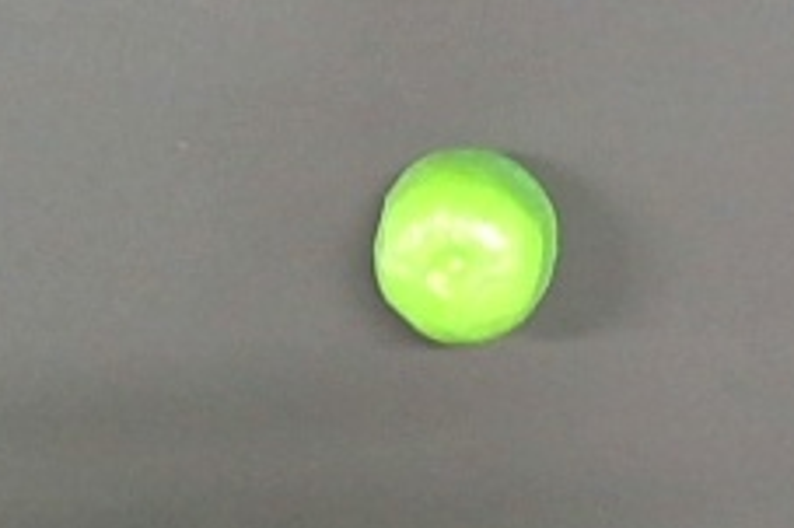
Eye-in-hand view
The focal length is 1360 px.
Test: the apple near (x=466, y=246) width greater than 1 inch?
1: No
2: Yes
2
